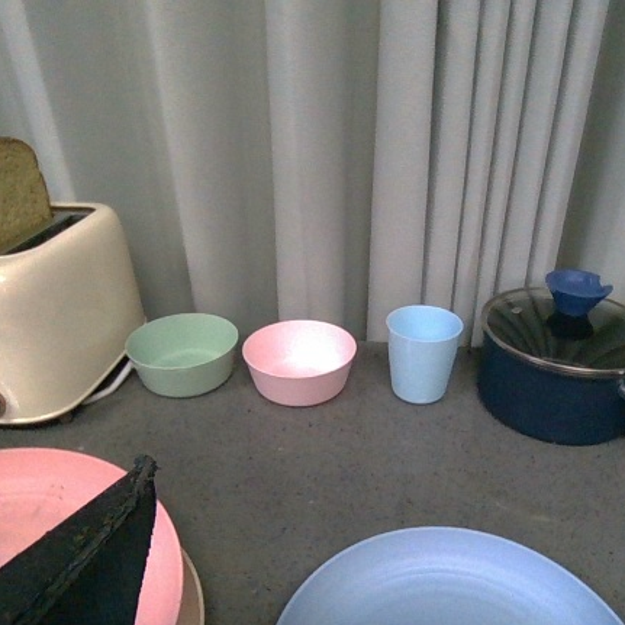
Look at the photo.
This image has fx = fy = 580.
how much the gripper must go left-right, up-down and front-back for touching the light blue plate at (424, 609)? -> 45 mm right, 266 mm down and 169 mm forward.
